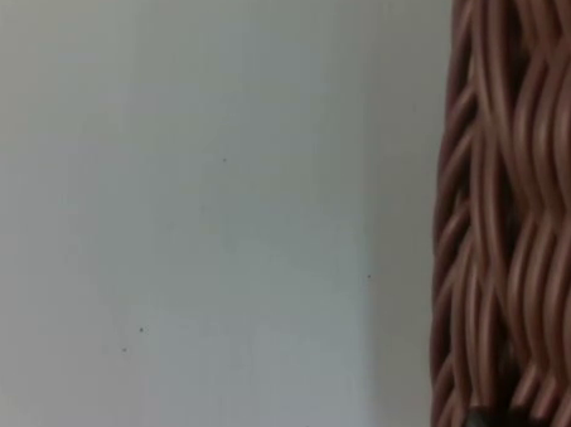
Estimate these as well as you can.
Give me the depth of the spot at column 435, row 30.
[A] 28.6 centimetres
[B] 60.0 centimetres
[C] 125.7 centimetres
A

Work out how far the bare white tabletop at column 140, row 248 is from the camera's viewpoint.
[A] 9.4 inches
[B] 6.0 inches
A

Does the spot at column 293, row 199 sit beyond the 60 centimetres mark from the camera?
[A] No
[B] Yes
A

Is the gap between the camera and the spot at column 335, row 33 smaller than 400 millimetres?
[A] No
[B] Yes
B

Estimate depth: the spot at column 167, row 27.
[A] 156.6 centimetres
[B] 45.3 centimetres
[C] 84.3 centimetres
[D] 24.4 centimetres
D

